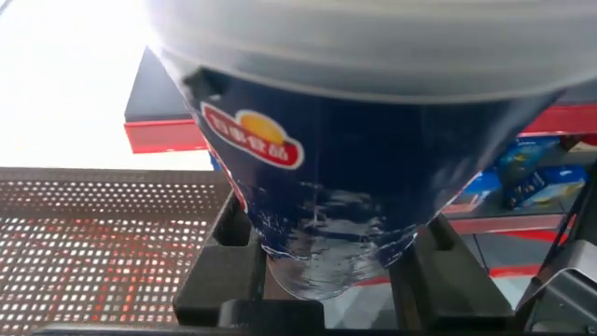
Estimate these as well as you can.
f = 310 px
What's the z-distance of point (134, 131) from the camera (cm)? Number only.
35.1
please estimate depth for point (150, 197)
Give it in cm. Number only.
39.2
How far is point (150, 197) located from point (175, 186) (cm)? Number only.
3.9
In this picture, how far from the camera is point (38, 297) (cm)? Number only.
35.7
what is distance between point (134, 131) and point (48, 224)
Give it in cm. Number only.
18.6
